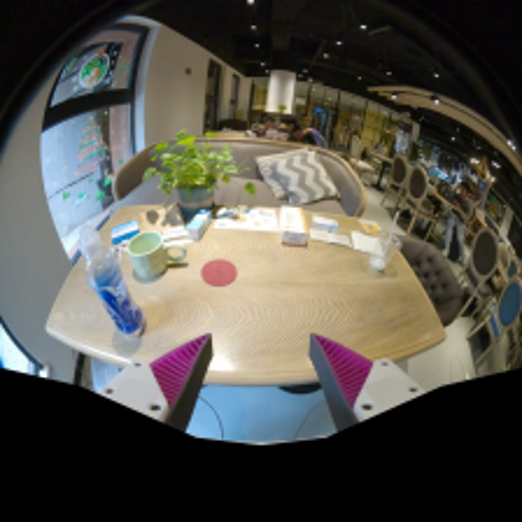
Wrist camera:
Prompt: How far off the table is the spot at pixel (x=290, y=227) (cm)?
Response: Around 4.5cm

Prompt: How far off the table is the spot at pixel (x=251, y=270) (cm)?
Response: Around 0.0cm

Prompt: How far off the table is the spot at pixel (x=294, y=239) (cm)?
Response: Around 1.7cm

